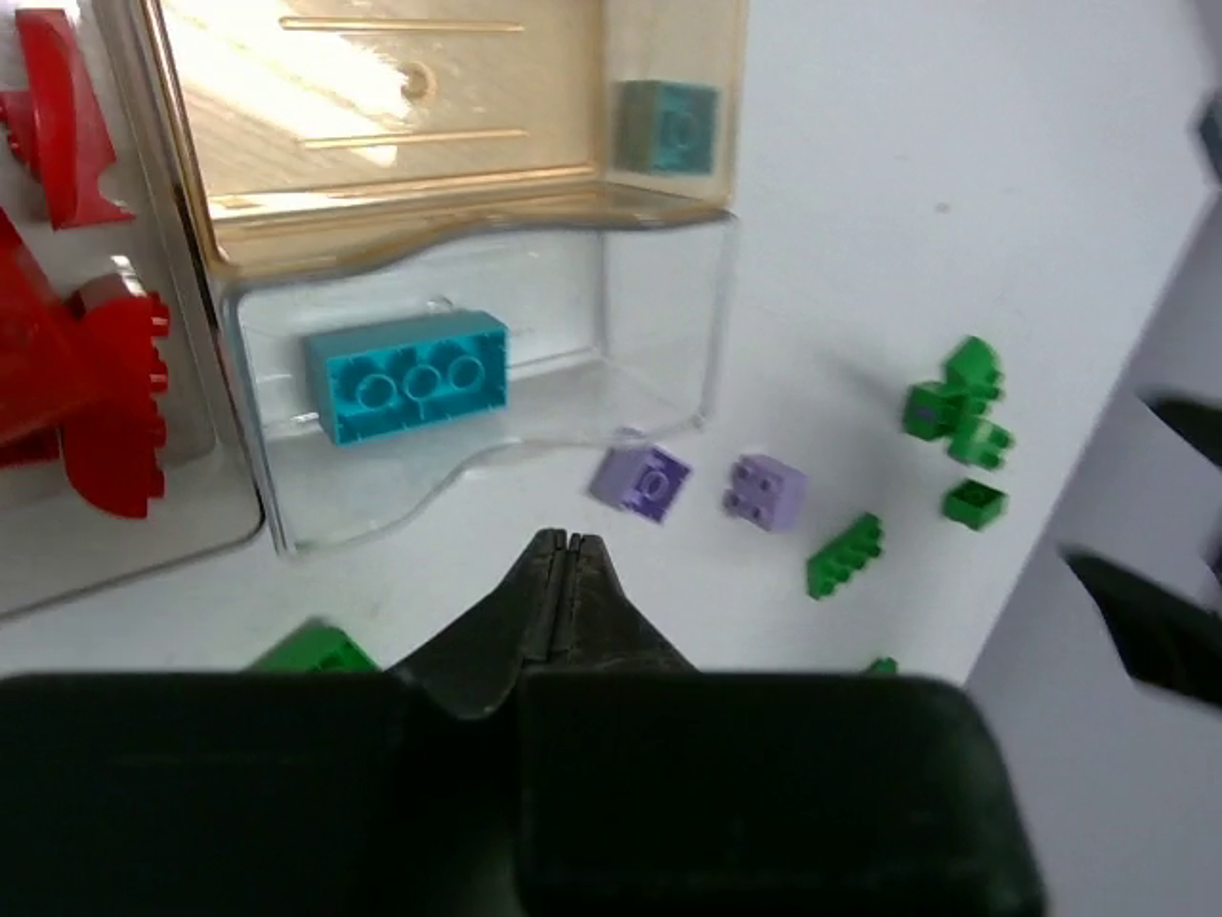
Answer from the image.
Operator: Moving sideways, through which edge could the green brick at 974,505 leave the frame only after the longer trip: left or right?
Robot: left
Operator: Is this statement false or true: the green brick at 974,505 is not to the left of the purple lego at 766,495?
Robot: true
